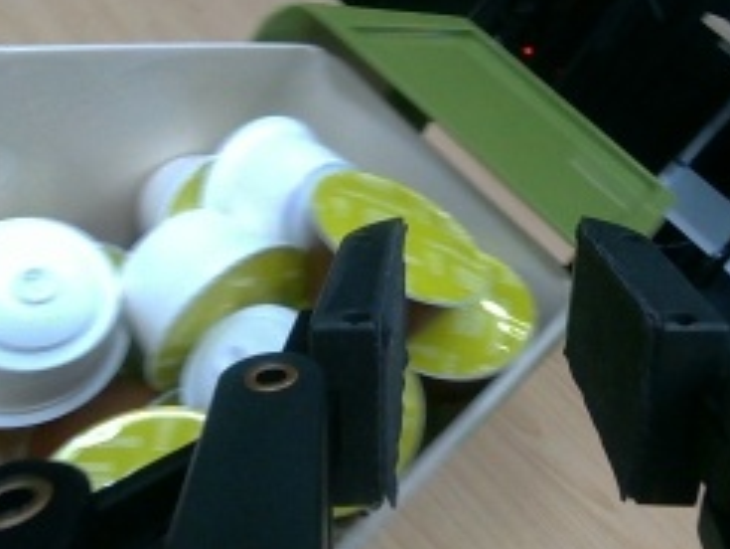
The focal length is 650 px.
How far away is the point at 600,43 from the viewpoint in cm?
163.8

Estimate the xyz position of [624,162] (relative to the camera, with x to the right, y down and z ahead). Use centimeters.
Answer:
(12.0, -5.2, 28.8)

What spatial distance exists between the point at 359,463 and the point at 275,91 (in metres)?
0.18

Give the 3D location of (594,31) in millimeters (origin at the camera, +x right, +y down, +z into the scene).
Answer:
(607, -642, 1636)

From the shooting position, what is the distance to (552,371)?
36.9 centimetres

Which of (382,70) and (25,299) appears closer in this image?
(25,299)

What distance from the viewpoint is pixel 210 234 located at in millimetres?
174

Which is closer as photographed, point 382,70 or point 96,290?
point 96,290

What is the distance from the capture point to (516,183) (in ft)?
0.67

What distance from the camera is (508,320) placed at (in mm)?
188

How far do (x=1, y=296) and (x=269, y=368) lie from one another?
10.5cm

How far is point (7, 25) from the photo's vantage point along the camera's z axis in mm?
352

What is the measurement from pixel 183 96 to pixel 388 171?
0.07 meters

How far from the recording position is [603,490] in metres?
0.32

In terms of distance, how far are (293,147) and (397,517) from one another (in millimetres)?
147

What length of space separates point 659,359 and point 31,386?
0.14 meters

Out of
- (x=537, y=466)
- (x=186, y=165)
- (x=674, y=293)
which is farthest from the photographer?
(x=537, y=466)

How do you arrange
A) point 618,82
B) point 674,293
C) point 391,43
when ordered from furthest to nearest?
1. point 618,82
2. point 391,43
3. point 674,293

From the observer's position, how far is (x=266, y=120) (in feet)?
0.68

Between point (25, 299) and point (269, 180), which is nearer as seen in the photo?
point (25, 299)

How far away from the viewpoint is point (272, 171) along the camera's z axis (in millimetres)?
197

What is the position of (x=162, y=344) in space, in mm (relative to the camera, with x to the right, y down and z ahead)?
(-49, 17, 163)

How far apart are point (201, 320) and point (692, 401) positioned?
12.2 centimetres
